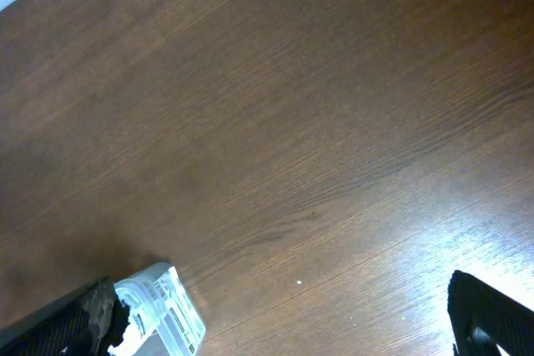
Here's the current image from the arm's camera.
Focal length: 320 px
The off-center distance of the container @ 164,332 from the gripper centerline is 4 in left.
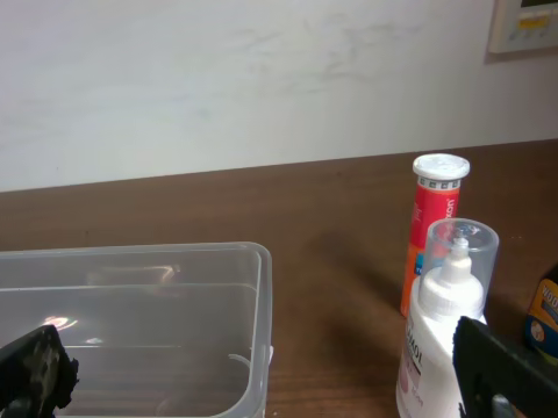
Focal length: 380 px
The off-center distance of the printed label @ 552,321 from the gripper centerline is 8 in right.
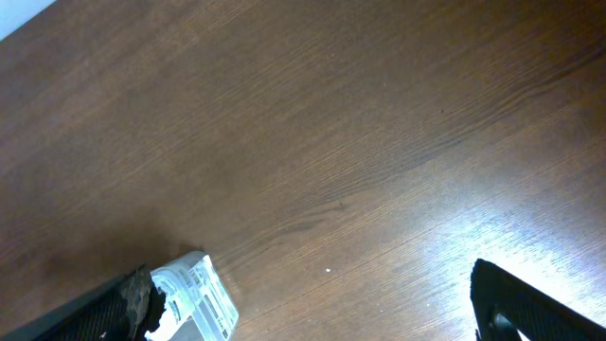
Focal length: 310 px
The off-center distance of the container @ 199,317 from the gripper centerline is 4 in left.
